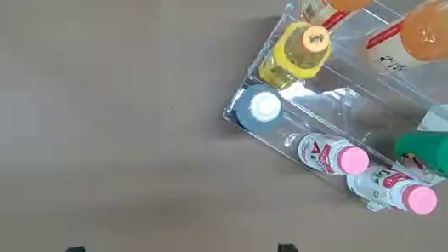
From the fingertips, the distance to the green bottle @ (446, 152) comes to 431 millimeters.
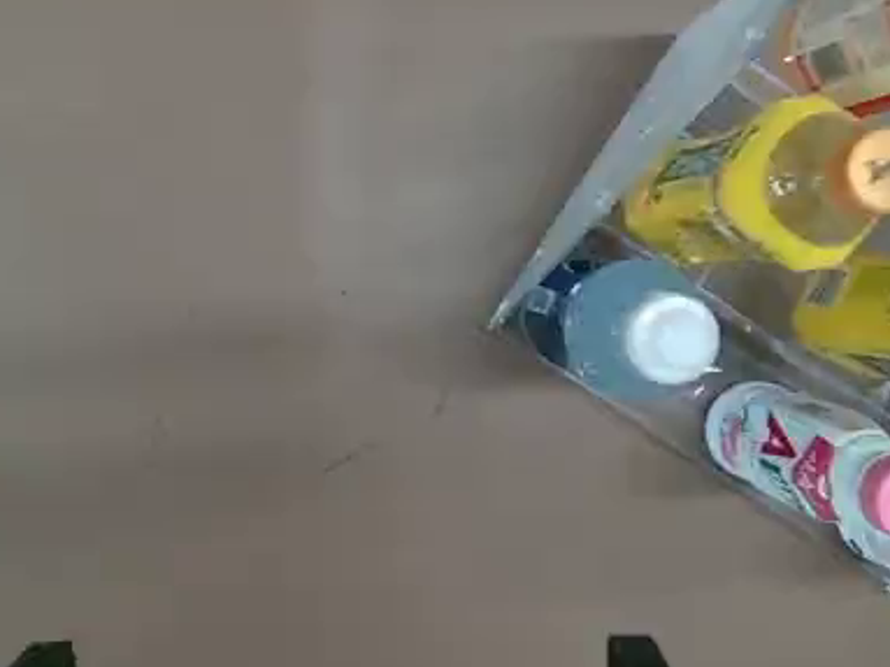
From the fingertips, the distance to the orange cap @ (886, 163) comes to 248 millimeters.
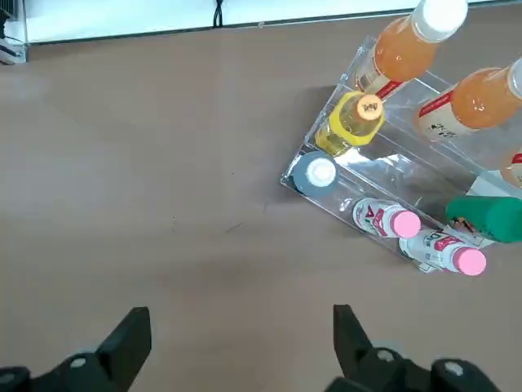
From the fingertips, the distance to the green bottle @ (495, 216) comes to 431 millimeters.
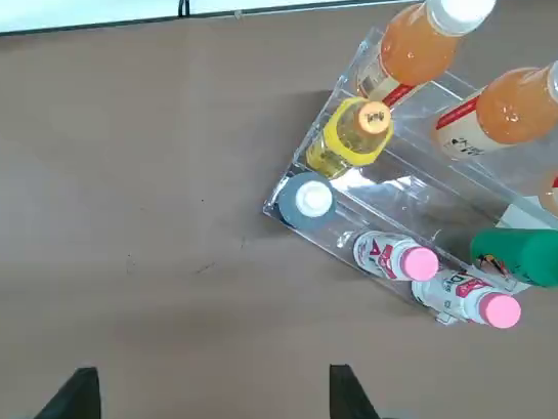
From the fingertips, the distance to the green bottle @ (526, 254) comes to 431 millimeters.
